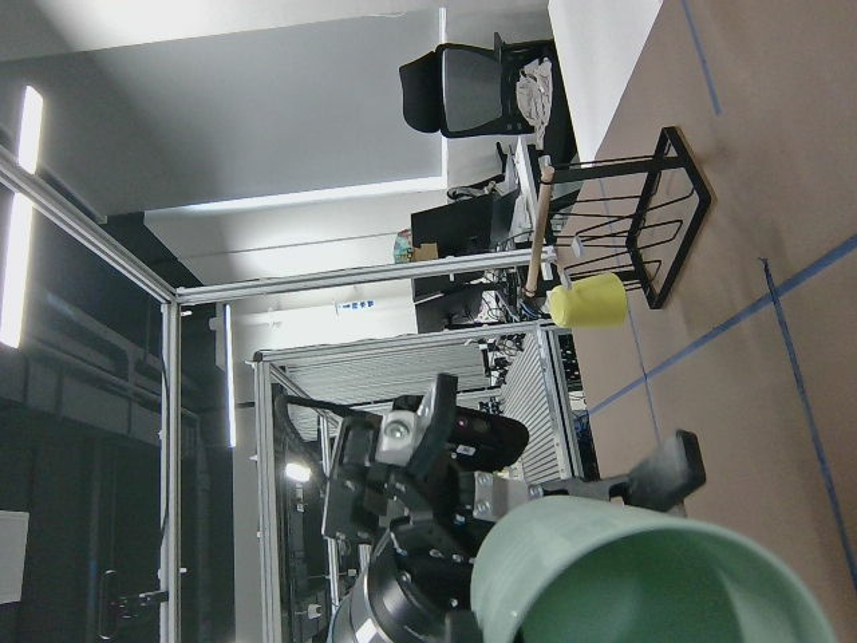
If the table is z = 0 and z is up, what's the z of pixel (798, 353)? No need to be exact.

~0 centimeters

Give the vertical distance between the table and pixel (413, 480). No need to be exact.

~36 centimeters

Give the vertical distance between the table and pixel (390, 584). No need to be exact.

~37 centimeters

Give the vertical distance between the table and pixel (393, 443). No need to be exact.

~37 centimeters

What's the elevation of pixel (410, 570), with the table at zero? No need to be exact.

~36 centimeters

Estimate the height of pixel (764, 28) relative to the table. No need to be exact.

~0 centimeters

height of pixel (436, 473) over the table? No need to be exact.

~34 centimeters

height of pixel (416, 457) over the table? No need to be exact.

~35 centimeters

